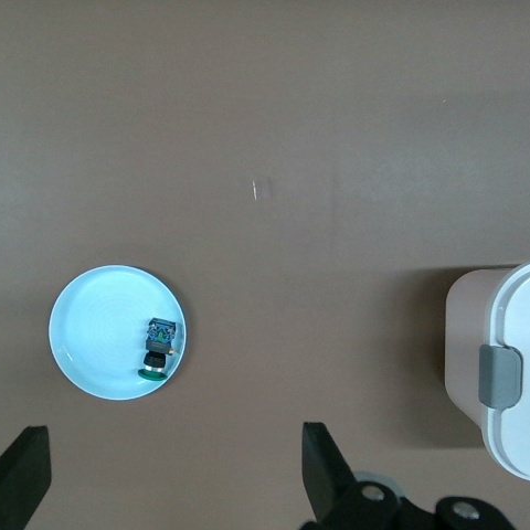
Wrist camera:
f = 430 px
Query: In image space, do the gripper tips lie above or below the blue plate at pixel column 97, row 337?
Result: below
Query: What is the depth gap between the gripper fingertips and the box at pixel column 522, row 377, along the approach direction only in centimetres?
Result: 26 cm
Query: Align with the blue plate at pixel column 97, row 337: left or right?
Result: left
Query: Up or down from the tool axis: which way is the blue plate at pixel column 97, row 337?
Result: down
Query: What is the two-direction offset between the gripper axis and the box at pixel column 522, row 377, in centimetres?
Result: right 33 cm; down 7 cm
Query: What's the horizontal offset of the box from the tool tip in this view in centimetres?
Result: right 33 cm
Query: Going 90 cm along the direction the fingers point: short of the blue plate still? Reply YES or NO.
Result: NO
